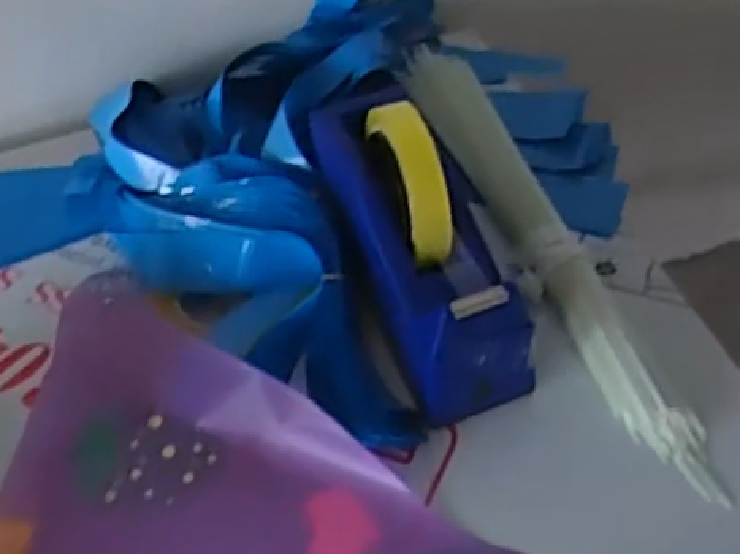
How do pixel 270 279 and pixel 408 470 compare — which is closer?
pixel 408 470

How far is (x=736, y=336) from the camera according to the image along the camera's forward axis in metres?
1.11

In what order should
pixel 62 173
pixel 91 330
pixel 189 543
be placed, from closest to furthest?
pixel 189 543
pixel 91 330
pixel 62 173

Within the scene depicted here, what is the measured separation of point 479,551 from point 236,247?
0.25 m

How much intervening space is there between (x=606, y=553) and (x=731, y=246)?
0.83m

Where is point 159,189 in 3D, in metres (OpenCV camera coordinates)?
(-0.148, -0.062, 0.684)

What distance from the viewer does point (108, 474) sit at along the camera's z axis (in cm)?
57.5

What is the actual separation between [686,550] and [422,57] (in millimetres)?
430

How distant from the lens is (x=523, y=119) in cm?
75.3

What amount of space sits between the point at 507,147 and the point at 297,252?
19.5 centimetres

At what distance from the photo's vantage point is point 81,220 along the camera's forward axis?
2.354 ft

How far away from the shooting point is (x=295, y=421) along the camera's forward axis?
1.868 ft

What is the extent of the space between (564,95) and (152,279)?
1.153 ft

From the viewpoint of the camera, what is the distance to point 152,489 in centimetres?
57.1

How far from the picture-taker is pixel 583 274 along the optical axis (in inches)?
24.93

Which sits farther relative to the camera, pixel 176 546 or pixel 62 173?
pixel 62 173

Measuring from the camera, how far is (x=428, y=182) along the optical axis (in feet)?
1.86

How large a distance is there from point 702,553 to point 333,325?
0.26m

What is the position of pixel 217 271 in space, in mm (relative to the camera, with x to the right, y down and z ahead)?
(-101, -4, 646)

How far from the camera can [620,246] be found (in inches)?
26.74

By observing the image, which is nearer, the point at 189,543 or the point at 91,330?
the point at 189,543

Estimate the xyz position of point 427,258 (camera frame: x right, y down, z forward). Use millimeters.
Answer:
(33, -11, 572)

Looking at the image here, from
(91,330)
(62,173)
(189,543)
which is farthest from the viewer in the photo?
(62,173)
